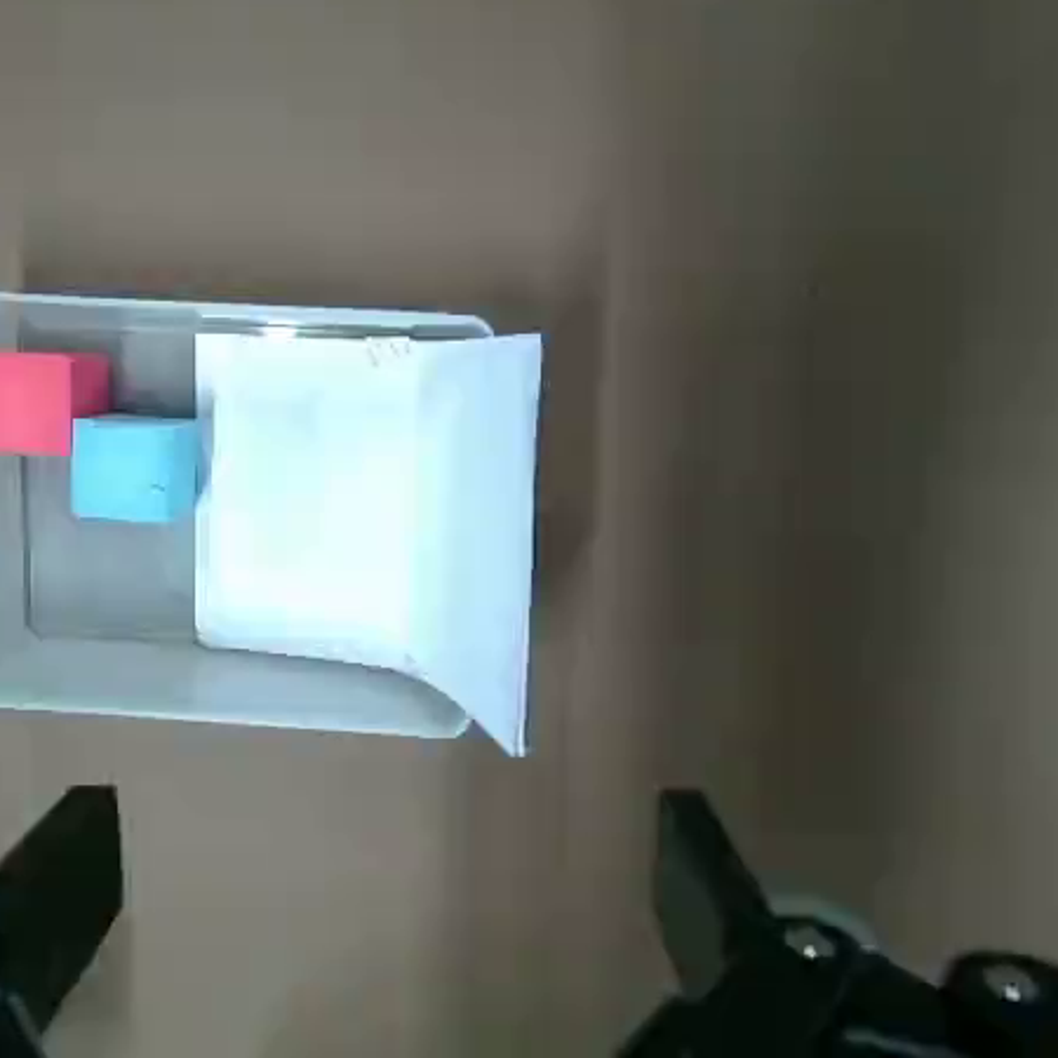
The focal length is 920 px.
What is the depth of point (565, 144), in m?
0.568
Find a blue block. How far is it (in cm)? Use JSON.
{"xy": [132, 459], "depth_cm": 54.5}
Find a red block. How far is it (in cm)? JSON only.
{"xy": [27, 398], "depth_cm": 54.0}
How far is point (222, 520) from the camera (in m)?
0.613
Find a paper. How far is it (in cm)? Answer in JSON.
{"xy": [367, 506], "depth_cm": 60.9}
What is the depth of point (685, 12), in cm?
55.3
